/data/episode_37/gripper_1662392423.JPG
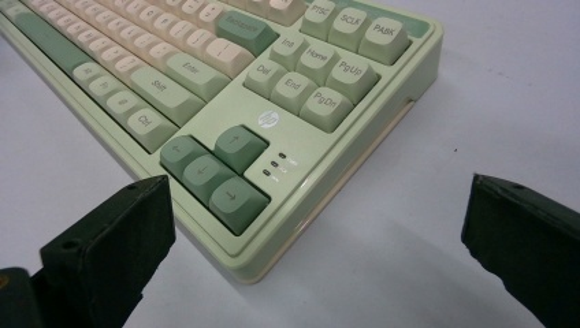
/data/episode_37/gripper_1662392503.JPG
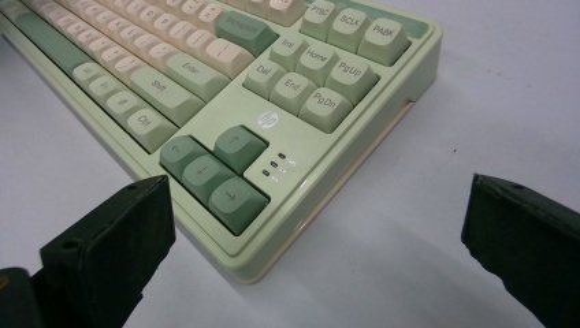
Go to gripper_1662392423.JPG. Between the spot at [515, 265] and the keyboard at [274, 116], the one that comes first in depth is the spot at [515, 265].
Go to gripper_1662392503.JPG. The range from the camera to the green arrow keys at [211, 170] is 11.9 centimetres.
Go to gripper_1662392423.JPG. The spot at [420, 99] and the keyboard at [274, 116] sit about 8.6 centimetres from each other.
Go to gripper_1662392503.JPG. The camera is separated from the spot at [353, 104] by 13.4 centimetres.
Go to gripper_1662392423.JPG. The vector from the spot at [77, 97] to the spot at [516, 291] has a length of 21.4 centimetres.
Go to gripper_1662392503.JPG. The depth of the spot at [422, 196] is 13.4 centimetres.
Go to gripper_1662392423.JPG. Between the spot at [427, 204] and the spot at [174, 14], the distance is 19.0 centimetres.
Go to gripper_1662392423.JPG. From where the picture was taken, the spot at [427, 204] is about 13.1 centimetres away.
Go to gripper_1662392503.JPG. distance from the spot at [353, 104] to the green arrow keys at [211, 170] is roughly 6.9 centimetres
